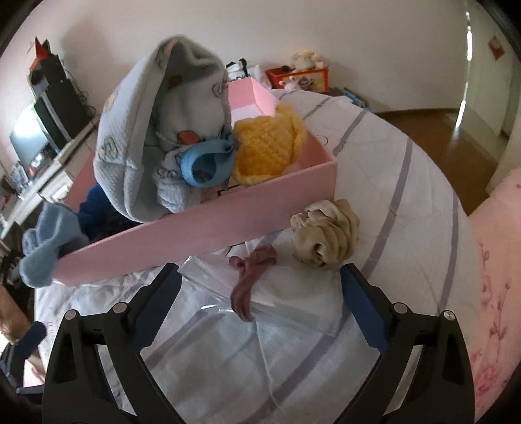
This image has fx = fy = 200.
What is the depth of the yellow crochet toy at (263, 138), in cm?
10.6
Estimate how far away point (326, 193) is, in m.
0.121
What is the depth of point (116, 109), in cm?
6.0
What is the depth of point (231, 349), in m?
0.093
